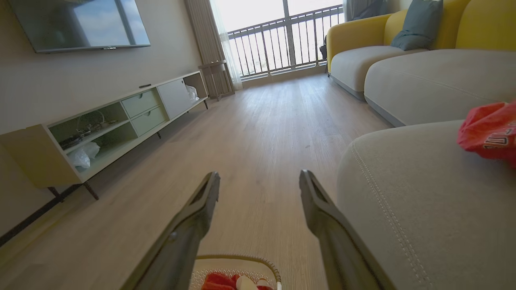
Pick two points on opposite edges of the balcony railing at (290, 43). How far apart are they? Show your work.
Real size ≈ 76.3 cm
Edges: (284, 18), (296, 67)
Size in pixels = √((296 − 284)² + (67 − 18)²) = 50 px
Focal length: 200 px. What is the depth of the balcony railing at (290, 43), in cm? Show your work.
Distance = focal length × real size / size in pixels = 200 × 76.3 / 50 = 305.2 cm
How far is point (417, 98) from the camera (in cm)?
84.7
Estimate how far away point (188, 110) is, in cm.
208.0
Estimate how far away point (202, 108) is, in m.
2.64
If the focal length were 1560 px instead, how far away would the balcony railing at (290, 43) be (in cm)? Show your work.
Distance = focal length × real size / size in pixels = 1560 × 76.3 / 50 = 2380.6 cm
